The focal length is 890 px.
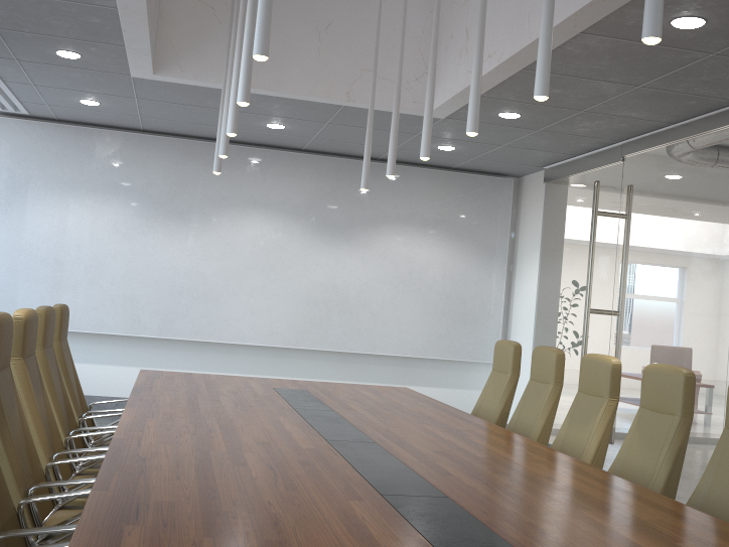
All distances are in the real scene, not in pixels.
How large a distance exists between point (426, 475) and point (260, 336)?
761cm

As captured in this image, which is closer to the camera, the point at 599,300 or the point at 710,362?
the point at 710,362

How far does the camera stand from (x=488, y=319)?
11831mm

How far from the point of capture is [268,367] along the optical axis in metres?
11.4

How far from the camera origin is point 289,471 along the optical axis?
11.7 ft

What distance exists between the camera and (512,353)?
704 centimetres

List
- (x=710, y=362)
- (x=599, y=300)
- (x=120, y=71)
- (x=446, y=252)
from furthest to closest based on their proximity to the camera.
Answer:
1. (x=446, y=252)
2. (x=599, y=300)
3. (x=120, y=71)
4. (x=710, y=362)

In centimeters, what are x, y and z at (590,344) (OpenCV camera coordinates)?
(243, 76, 957)

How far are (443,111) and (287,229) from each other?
3.43 m

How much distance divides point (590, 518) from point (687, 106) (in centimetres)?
529

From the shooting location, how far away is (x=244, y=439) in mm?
4276

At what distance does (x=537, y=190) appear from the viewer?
11488mm

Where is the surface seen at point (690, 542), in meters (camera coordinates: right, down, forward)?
(1.08, 0.89, 2.96)

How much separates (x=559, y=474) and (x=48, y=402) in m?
2.94

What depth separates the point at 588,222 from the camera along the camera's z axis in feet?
32.5

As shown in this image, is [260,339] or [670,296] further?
[260,339]

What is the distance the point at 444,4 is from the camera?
8.43 m

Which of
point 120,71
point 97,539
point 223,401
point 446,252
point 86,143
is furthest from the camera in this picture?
point 446,252

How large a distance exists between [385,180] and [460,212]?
43.1 inches

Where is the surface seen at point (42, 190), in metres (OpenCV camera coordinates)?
(-3.85, -0.99, 10.68)

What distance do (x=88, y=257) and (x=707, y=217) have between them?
7013 mm

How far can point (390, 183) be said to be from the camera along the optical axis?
11.6 m
